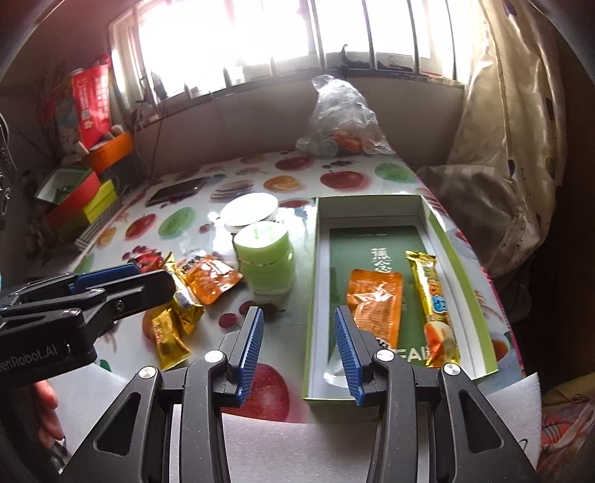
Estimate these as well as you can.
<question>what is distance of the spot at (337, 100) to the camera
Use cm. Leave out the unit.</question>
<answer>41.1</answer>
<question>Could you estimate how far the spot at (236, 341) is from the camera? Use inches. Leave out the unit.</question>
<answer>3.5</answer>
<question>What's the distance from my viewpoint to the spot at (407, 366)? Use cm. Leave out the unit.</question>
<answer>6.9</answer>
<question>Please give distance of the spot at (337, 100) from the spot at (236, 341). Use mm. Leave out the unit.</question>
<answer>502</answer>
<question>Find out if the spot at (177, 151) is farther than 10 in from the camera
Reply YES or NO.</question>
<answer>YES</answer>
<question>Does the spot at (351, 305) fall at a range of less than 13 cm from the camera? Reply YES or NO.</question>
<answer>NO</answer>
